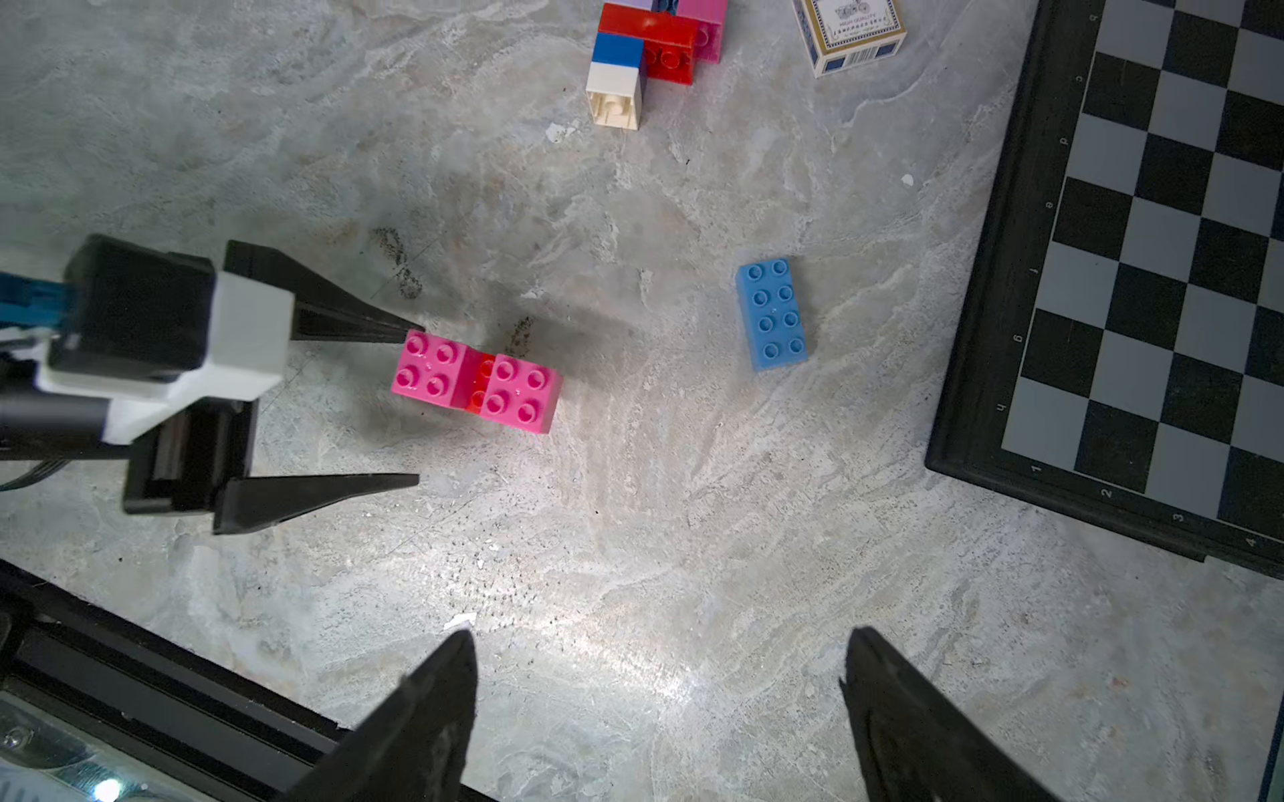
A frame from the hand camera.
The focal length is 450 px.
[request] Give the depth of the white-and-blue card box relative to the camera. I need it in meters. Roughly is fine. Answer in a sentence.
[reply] From where the picture was taken, the white-and-blue card box is about 0.30 metres away.
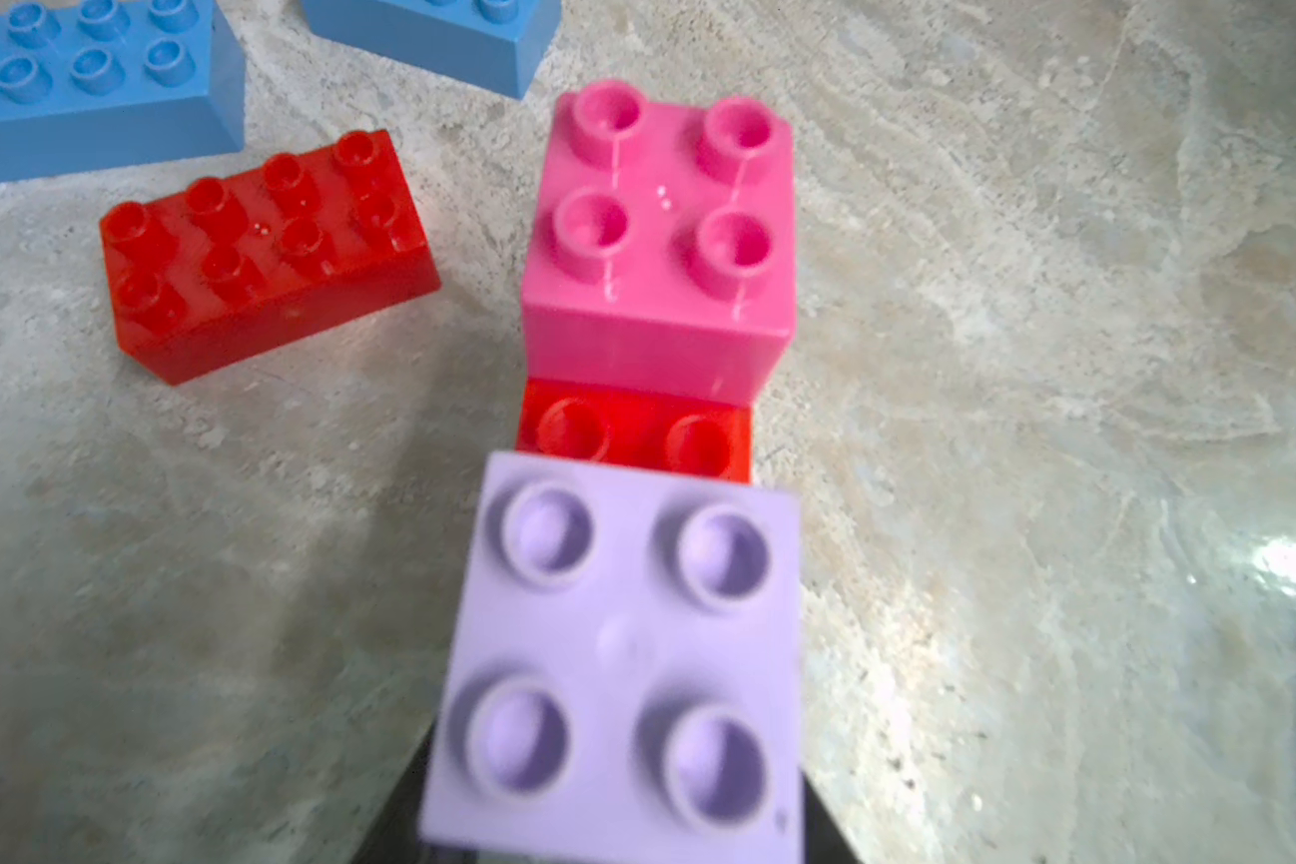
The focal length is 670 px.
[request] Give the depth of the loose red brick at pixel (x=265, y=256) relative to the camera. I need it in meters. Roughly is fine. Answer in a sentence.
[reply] From where the picture was taken, the loose red brick at pixel (x=265, y=256) is about 0.14 metres away.
